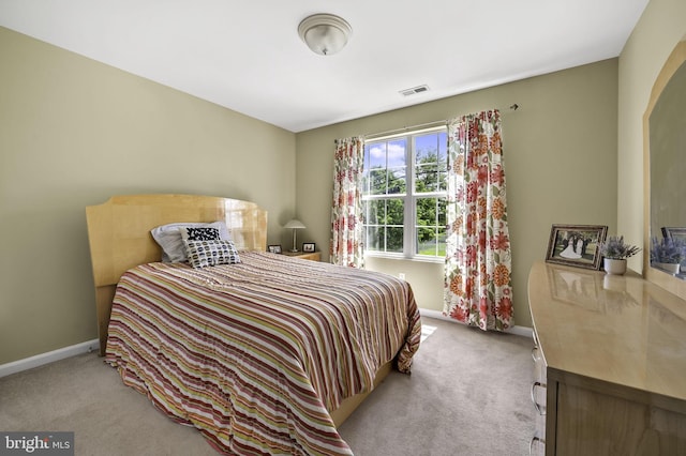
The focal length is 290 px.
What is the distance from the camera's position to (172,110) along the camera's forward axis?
10.2 ft

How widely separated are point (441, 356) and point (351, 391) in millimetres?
1255

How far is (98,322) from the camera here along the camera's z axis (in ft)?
8.09

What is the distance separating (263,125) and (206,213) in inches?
63.8

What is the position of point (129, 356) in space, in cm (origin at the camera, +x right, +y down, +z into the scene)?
(-157, 95, 210)

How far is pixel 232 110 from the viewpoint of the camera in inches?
146

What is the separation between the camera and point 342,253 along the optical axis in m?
4.00

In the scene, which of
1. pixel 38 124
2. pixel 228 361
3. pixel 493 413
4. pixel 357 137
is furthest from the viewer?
pixel 357 137

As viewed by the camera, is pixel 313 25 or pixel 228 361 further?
pixel 313 25

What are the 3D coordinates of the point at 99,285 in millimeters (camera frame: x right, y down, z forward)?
(-2052, 483, 2402)

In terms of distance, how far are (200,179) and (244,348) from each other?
262 cm

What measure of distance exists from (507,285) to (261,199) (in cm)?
324

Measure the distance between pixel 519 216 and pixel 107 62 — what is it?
4215 mm

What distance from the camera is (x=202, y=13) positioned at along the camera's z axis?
6.44 ft

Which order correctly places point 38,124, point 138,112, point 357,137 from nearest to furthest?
point 38,124
point 138,112
point 357,137

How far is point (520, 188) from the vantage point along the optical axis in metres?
2.89

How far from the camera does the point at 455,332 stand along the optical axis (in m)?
2.98

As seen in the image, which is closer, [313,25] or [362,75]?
[313,25]

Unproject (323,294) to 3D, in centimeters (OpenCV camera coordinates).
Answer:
(-12, 40, 172)

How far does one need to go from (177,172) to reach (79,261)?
4.02ft

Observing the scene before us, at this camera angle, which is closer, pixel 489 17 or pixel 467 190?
pixel 489 17

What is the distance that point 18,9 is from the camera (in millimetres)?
1954

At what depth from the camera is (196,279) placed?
2.04 meters
